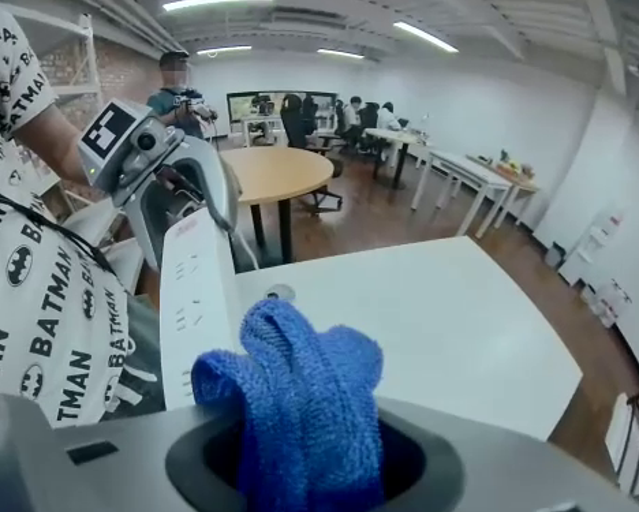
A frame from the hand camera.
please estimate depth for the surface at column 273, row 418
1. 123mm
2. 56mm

2

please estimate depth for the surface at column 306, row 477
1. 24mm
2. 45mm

2

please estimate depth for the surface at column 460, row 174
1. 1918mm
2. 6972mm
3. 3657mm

1

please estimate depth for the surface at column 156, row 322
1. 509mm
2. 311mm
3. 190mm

2

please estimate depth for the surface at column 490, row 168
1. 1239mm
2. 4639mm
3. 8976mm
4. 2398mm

4

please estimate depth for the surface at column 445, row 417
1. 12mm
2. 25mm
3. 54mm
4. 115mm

3

